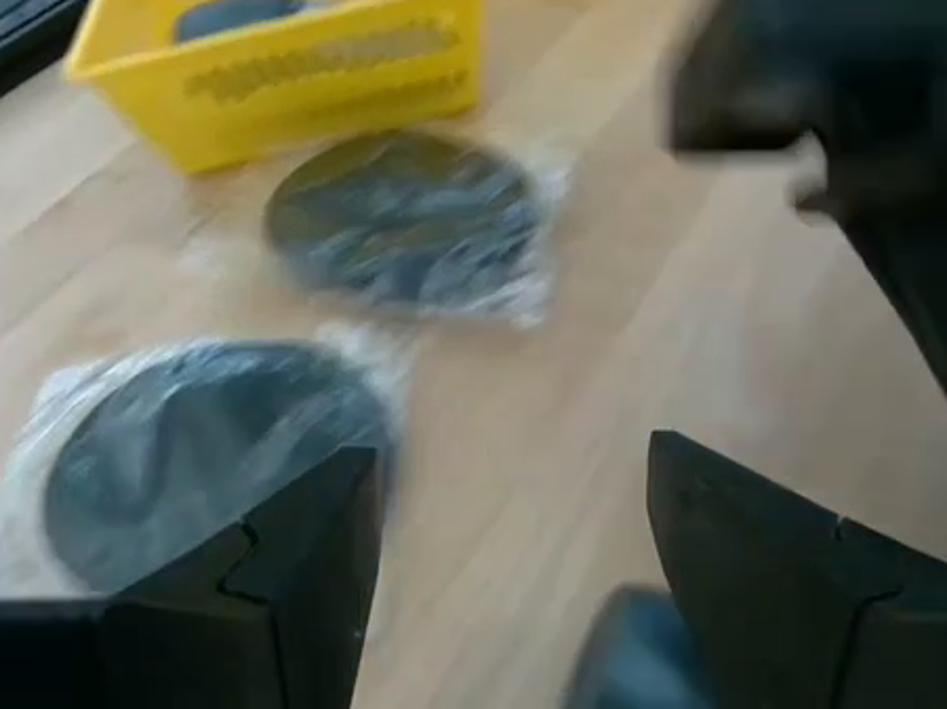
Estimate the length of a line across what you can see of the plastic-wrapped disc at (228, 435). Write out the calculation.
Physical span: about 9.4 cm
Endpoints: (45, 518), (359, 377)
Span in the image = sqrt((359 - 45)^2 + (518 - 377)^2) = 344 px
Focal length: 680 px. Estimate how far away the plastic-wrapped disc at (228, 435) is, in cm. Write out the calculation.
Depth = focal length * physical span / span in the image = 680 * 9.4 / 344 = 18.6 cm
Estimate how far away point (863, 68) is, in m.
0.09
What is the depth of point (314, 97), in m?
0.26
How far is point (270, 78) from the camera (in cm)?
24.4
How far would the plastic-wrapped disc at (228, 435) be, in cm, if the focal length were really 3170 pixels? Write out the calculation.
Depth = focal length * physical span / span in the image = 3170 * 9.4 / 344 = 86.6 cm
